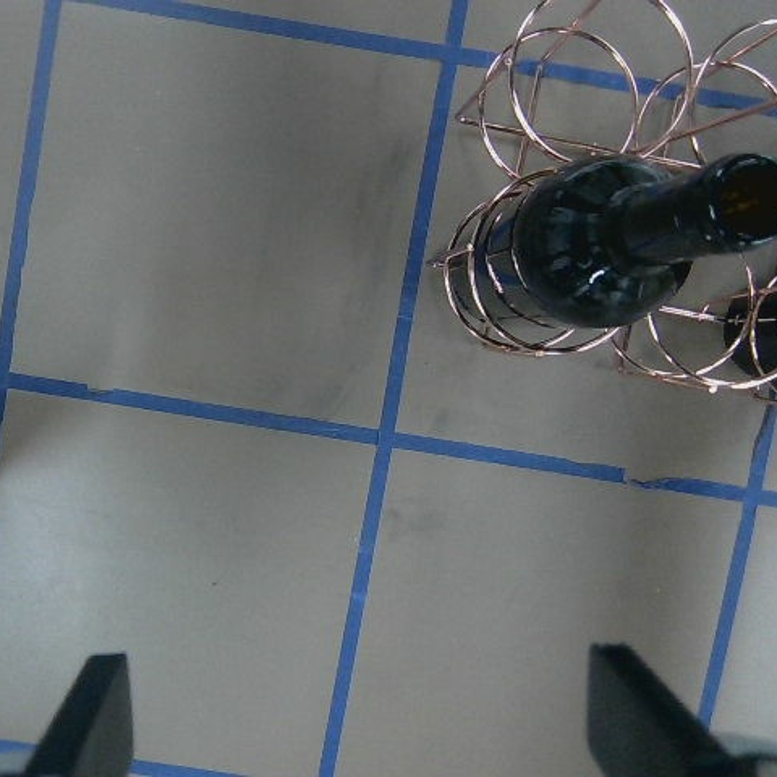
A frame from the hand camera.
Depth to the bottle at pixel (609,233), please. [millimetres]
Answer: around 281 mm
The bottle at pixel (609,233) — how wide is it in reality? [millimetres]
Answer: around 57 mm
